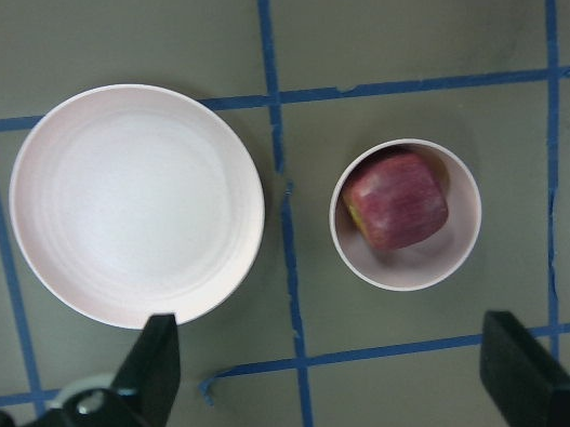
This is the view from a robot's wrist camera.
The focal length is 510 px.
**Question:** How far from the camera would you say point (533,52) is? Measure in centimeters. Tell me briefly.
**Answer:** Point (533,52) is at a depth of 42.9cm.

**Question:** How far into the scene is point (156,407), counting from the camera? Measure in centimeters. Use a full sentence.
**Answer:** From the look of it, point (156,407) is 12.4cm from the camera.

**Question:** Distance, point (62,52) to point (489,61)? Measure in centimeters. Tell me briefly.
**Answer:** The distance of point (62,52) from point (489,61) is about 35.4cm.

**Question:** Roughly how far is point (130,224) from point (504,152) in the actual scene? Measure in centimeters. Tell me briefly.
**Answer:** Straight-line distance, point (130,224) to point (504,152): 33.1cm.

